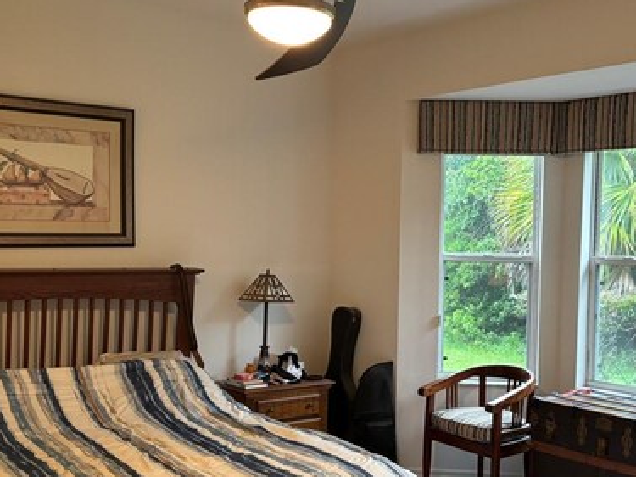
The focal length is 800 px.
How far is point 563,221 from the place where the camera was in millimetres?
4746

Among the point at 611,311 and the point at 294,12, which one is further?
the point at 611,311

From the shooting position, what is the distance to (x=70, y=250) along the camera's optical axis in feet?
14.0

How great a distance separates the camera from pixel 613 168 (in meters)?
4.61

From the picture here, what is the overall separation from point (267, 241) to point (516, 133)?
163 centimetres

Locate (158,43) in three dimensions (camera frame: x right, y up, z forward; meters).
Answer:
(-0.87, 1.06, 4.55)

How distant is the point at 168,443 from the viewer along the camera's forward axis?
11.1 feet

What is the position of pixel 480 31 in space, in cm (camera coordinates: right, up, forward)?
(89, 112, 440)

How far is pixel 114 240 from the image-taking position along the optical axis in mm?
4387

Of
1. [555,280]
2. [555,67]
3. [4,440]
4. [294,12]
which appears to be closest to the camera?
[294,12]

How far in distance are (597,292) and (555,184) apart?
2.29 ft

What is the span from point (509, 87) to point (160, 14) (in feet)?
6.40

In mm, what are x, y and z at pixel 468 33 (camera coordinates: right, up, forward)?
(837, 1131, 4467)

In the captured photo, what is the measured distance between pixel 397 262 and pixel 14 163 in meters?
2.15

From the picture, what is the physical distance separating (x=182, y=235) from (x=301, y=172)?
905 mm

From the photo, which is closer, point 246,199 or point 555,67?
point 555,67

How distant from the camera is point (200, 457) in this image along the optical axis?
125 inches

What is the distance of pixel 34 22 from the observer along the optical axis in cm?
417

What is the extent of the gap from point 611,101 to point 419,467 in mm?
2413

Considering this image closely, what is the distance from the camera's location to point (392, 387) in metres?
4.77

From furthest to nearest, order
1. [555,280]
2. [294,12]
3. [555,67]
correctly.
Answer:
[555,280] → [555,67] → [294,12]

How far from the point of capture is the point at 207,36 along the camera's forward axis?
15.5 ft

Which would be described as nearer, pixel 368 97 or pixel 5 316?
pixel 5 316
